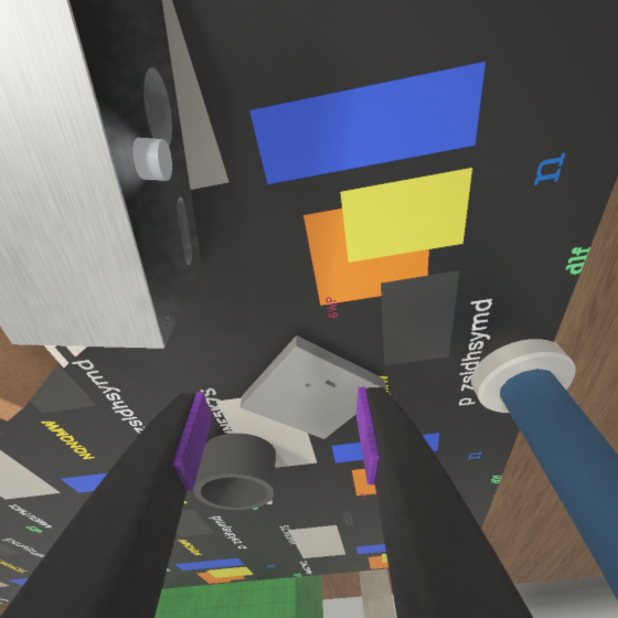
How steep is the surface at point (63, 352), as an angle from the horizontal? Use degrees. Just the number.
24

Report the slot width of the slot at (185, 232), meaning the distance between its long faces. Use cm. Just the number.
1.5

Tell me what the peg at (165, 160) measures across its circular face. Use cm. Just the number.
1.7

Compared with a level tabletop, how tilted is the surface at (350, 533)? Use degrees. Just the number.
0

